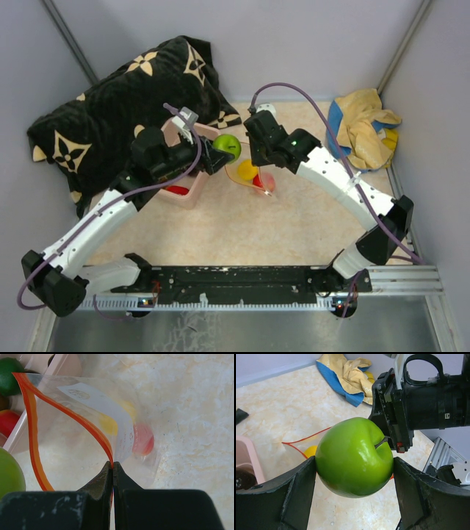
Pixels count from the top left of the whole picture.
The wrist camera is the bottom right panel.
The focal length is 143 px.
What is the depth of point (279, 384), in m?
0.559
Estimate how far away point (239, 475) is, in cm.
31.4
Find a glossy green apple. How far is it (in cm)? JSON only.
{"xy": [355, 456], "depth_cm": 10.9}
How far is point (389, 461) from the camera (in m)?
0.126
